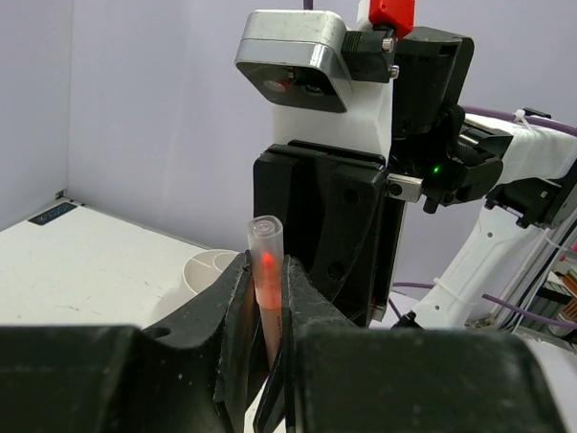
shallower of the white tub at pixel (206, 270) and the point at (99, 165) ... white tub at pixel (206, 270)
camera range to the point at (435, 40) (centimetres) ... 19.5
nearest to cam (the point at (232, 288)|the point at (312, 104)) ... point at (232, 288)
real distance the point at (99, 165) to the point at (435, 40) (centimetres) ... 83.4
